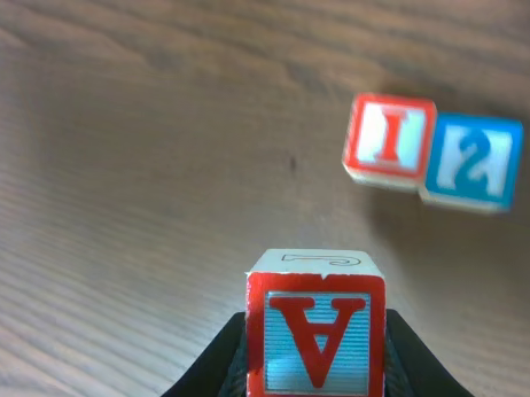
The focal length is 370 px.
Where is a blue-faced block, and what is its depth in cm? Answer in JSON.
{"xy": [469, 183], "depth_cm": 13.1}
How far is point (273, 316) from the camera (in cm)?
7.9
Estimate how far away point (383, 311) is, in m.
0.079
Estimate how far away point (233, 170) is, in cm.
18.5
